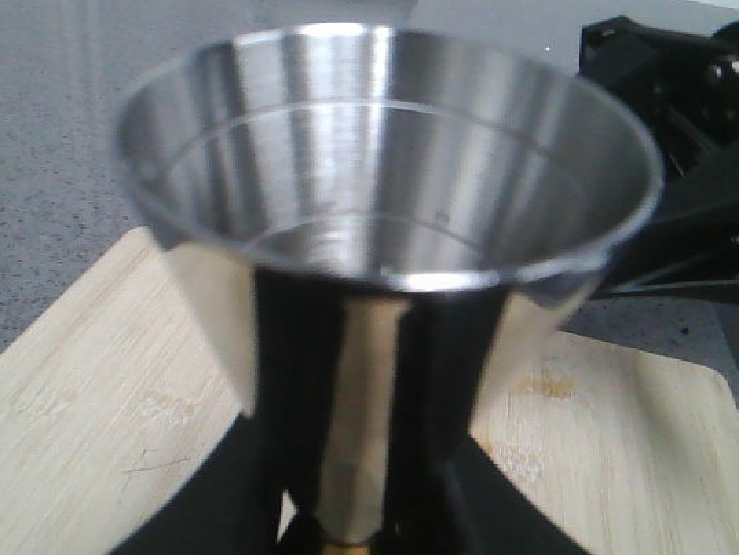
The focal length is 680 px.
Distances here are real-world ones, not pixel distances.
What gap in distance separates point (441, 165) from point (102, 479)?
0.517 ft

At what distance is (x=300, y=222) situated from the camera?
4.71 inches

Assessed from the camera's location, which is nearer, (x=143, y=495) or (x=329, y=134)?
(x=329, y=134)

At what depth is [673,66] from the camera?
0.239 meters

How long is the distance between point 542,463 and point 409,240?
152 mm

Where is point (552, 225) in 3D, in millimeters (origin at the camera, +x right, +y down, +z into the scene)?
(28, -8, 104)

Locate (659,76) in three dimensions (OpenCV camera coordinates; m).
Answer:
(0.099, -0.069, 0.234)

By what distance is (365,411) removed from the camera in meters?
0.069

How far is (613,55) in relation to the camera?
0.234 metres

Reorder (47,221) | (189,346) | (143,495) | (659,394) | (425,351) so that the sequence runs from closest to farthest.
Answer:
(425,351) → (143,495) → (189,346) → (659,394) → (47,221)

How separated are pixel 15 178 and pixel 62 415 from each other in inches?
8.03

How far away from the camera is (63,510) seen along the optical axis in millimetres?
202

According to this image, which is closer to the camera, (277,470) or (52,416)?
(277,470)

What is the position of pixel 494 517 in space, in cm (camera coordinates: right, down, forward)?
(1.3, 2.6, 7.5)

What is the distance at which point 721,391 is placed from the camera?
0.296 m

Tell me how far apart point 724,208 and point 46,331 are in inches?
9.16

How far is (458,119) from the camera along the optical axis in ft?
0.365

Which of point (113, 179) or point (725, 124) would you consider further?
point (113, 179)

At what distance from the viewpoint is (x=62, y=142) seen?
420mm

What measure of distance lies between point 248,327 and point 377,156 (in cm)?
6.0

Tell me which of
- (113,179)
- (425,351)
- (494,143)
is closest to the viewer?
(425,351)

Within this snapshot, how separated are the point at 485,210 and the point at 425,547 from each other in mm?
59

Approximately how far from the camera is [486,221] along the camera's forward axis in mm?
116
